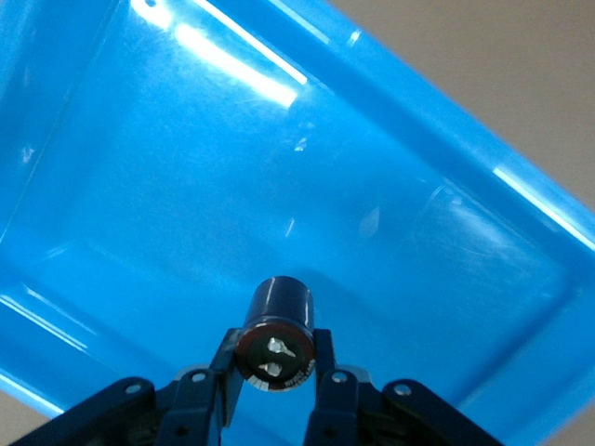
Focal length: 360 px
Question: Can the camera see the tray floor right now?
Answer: Yep.

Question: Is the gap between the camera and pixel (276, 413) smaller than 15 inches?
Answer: Yep.

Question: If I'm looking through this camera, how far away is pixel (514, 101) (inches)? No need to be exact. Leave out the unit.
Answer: 7

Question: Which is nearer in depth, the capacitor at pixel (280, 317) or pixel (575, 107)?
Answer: capacitor at pixel (280, 317)

